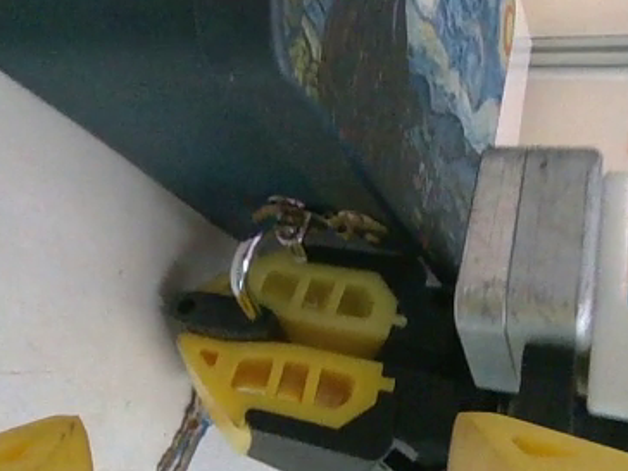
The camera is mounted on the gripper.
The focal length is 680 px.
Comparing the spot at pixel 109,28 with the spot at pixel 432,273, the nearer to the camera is the spot at pixel 109,28.
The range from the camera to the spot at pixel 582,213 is 0.128 m.
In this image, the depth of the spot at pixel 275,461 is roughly 0.199 m.
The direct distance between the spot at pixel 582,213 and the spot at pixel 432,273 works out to 0.073 m.
